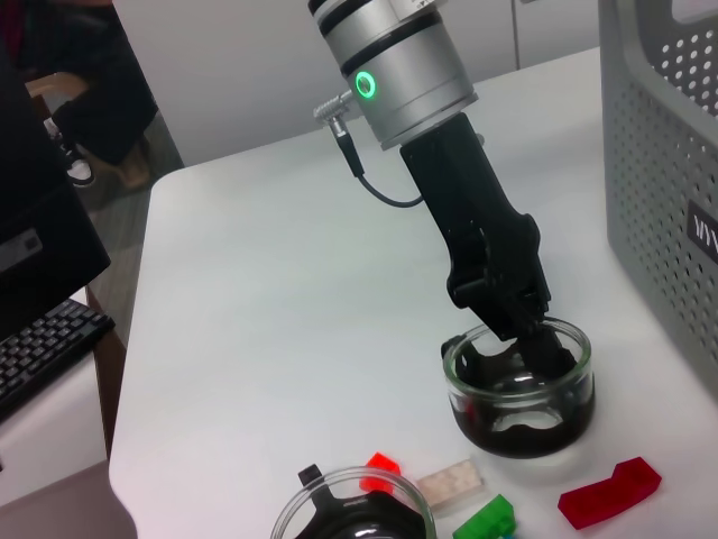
- the teacup at <523, 393>–the spot at <39, 411> distance: 0.624 m
- the spot at <565, 429>–the spot at <700, 445> distance: 0.066 m
- the spot at <536, 163>–the spot at <144, 210> distance: 1.827 m
- the spot at <441, 436>–the spot at <261, 376> distance: 0.133 m
- camera-to-teacup at <523, 393> distance: 0.345 m
